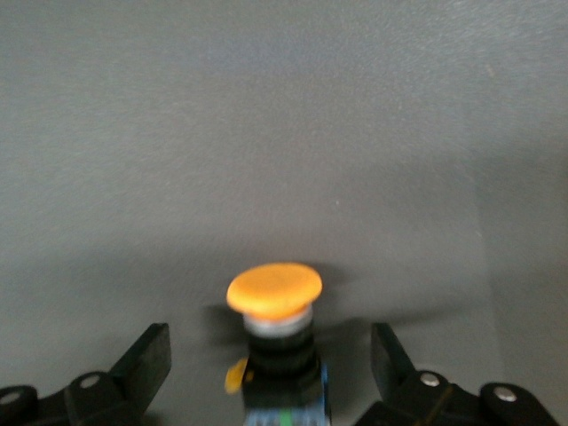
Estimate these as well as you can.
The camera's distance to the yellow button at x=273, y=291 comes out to 14.4 cm.
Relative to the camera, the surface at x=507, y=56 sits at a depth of 14.2 cm.
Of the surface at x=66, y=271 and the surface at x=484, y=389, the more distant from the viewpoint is the surface at x=66, y=271.
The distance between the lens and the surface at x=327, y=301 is 16.5 cm.
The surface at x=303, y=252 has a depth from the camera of 16.1 cm.
